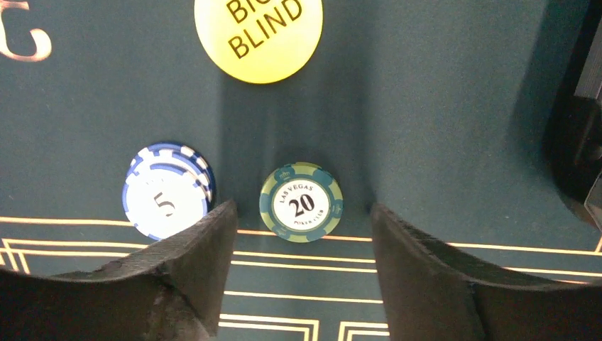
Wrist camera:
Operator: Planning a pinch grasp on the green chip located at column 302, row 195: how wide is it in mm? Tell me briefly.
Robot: 40 millimetres
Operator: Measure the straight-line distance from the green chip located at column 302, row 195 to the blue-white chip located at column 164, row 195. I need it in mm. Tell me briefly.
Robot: They're about 63 millimetres apart.
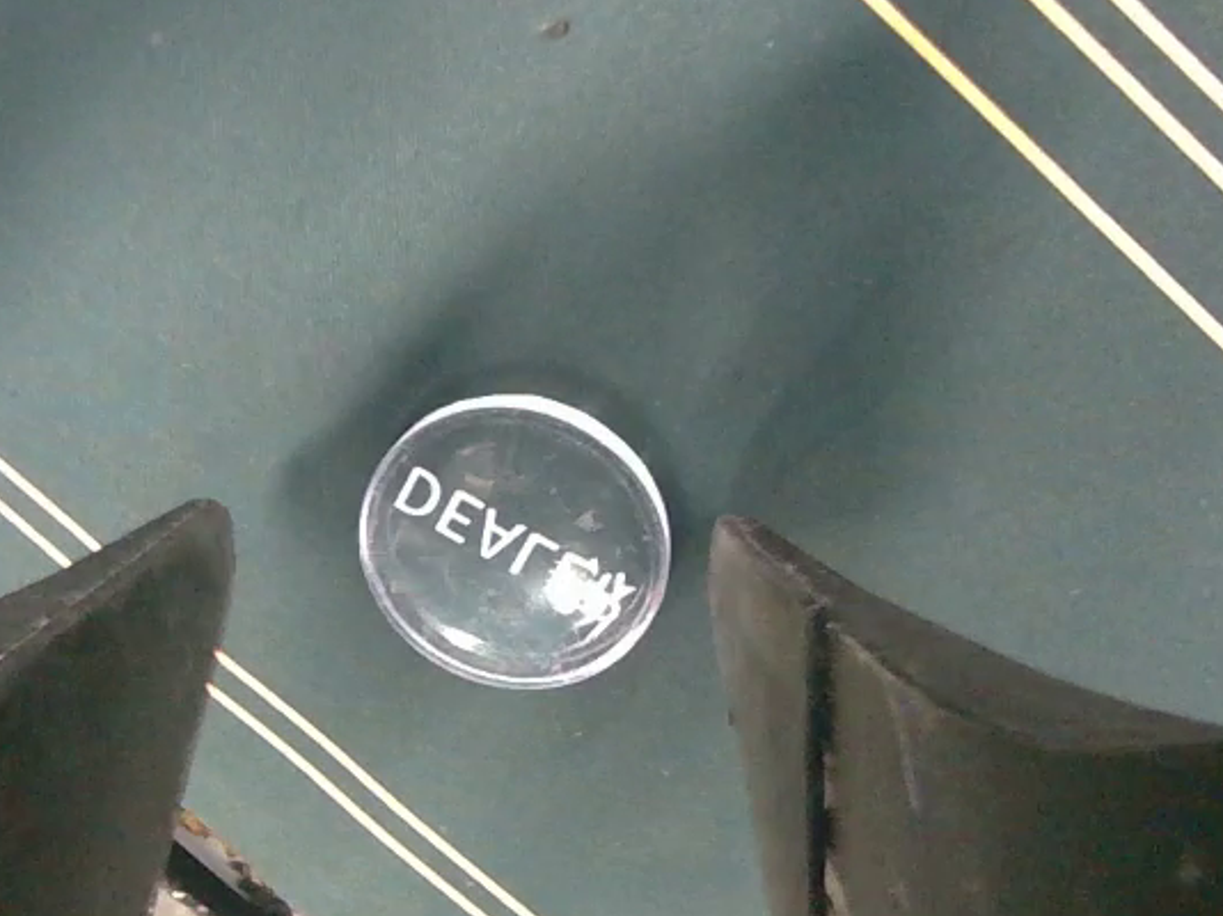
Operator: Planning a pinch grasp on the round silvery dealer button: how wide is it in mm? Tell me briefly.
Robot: 51 millimetres
